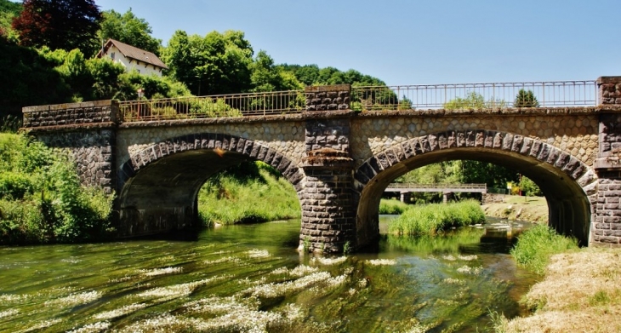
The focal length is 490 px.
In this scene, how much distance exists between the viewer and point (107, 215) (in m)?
18.9

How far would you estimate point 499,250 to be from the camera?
18.0 m

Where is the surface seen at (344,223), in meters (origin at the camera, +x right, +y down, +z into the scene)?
(1.08, 1.83, 15.64)

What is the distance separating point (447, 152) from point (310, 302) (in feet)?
29.0

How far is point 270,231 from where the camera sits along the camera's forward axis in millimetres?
24531

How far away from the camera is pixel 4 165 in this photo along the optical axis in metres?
20.1

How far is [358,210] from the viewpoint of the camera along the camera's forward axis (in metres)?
16.5

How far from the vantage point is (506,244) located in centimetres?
1995

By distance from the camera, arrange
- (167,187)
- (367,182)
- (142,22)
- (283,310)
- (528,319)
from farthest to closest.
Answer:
(142,22)
(167,187)
(367,182)
(283,310)
(528,319)

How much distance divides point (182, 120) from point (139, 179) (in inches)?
143

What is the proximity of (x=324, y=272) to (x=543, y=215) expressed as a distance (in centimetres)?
2469

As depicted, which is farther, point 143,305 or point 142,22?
point 142,22

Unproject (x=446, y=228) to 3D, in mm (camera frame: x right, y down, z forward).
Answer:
(7481, 3424, 26906)

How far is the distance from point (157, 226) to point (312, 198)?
31.9ft

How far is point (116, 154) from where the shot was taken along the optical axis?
1933 cm

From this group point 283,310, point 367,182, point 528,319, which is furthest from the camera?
point 367,182

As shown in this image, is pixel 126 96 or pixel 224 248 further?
pixel 126 96

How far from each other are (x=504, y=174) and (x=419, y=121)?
4801 centimetres

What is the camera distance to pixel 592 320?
6.57 meters

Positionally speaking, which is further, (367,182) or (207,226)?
(207,226)

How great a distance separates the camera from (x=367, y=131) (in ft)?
52.8

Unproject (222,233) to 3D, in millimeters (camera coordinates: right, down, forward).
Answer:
(-4141, 3161, 22953)

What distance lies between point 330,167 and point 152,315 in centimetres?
795
